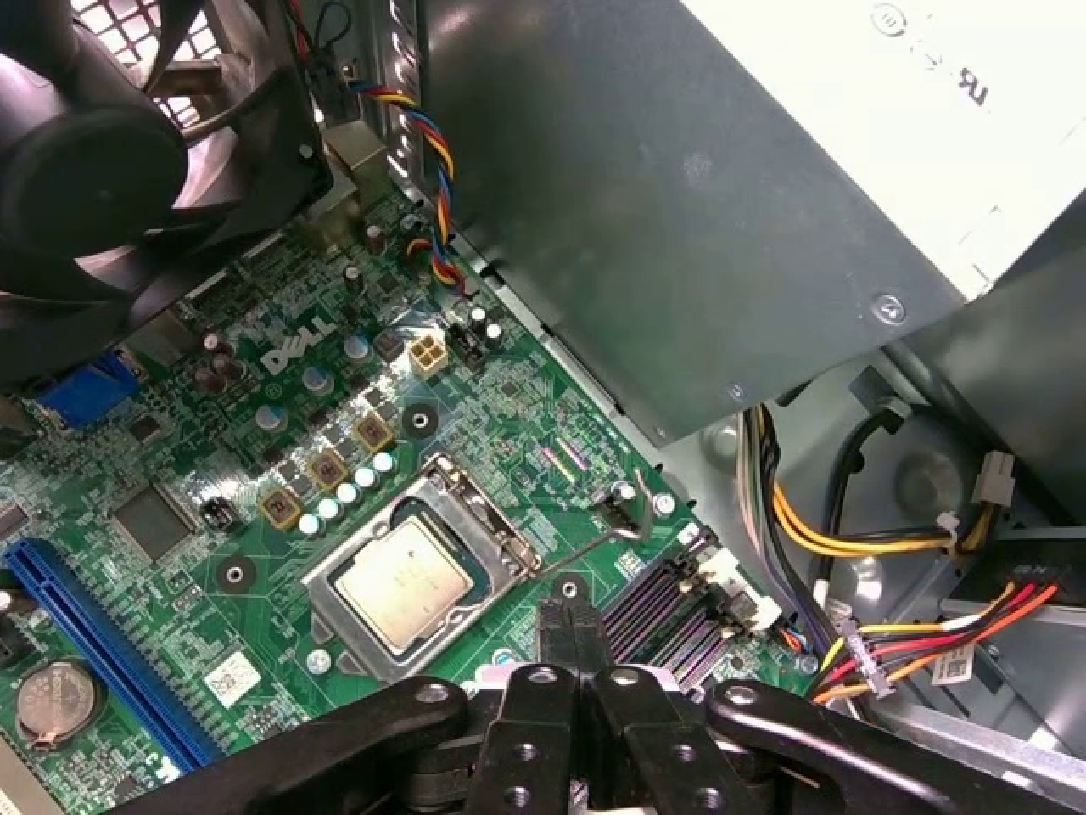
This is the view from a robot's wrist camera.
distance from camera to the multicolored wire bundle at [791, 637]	22 cm
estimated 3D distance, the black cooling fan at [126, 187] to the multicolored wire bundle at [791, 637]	22 cm
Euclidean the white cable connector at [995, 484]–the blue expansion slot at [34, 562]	32 cm
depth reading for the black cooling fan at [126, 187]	13 cm
